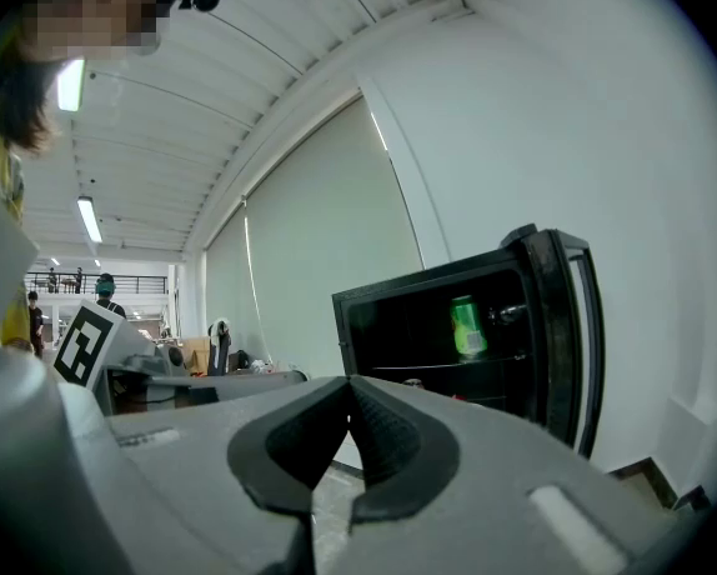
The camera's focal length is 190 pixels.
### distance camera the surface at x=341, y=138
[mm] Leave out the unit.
1113

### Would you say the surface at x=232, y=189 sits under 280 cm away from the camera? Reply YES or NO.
YES

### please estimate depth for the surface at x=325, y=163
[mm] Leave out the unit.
1193

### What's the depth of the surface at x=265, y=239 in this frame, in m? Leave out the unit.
1.624

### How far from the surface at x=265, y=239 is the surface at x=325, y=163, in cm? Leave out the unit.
89.3

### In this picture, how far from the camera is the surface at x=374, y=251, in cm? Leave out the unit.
99.9

